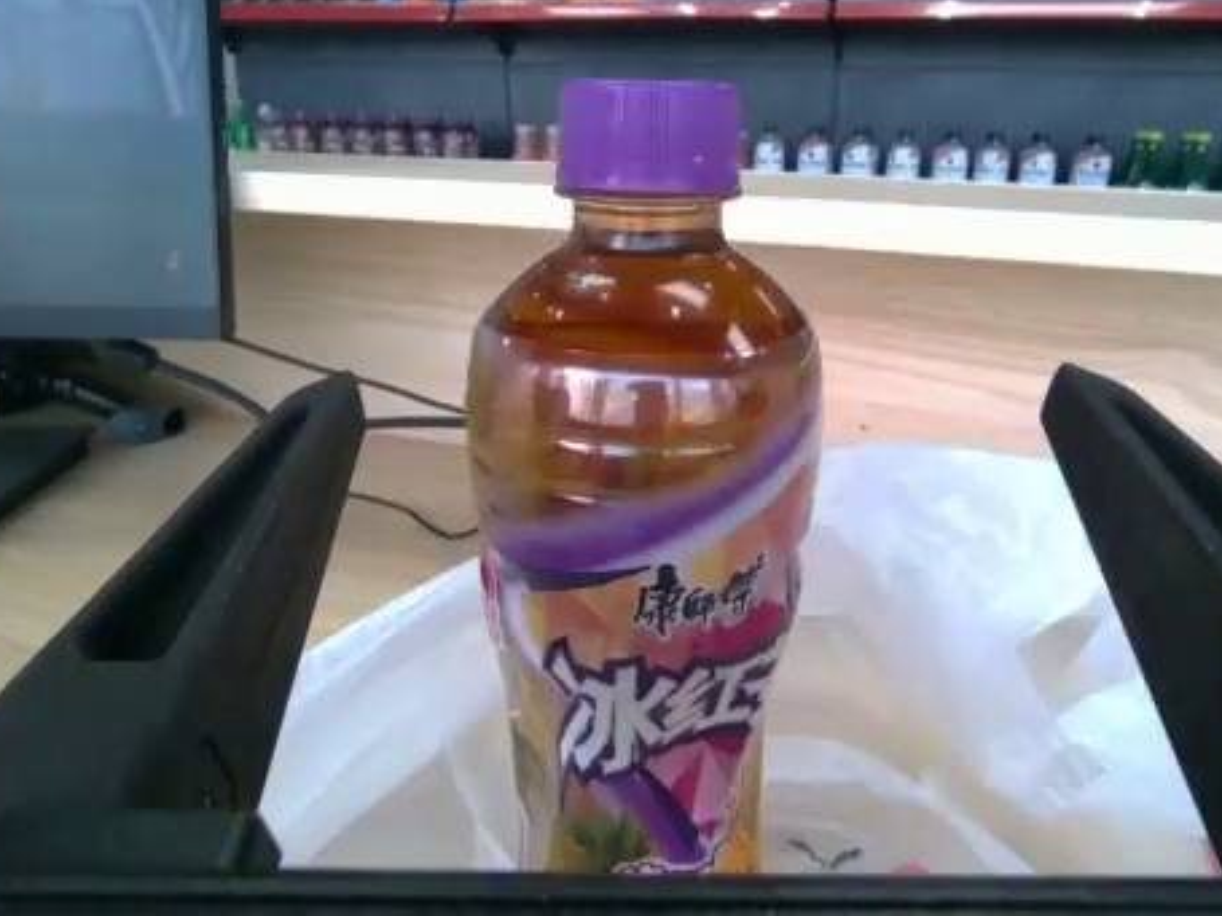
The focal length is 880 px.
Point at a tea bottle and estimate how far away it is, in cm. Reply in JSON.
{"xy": [648, 487], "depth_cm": 12.2}
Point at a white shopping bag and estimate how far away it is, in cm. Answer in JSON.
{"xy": [1003, 619], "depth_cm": 20.1}
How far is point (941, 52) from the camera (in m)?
1.783
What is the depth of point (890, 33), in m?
1.789
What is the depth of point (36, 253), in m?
0.401
